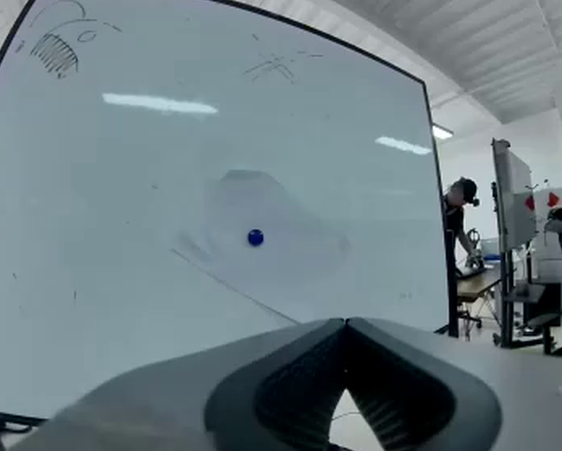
What's the length of the vector from pixel (515, 113) to the paper at pixel (296, 243)? Reply in plain English.
Just about 3.525 m.
Range to the paper at pixel (296, 243)? Reply in plain English.
I'd say 0.495 m.
depth of pixel (171, 117)
Reply in plain English.
Estimated at 0.425 m.
closest to cam between pixel (451, 325) and pixel (385, 7)? Reply in plain English.
Pixel (451, 325) is nearer.
does the camera sit more than 0.66 m from pixel (133, 267)
Answer yes or no.
No.
Which of pixel (325, 97) or pixel (515, 113) is the shorter distance from the camera? Reply in plain English.
Pixel (325, 97) is in front.
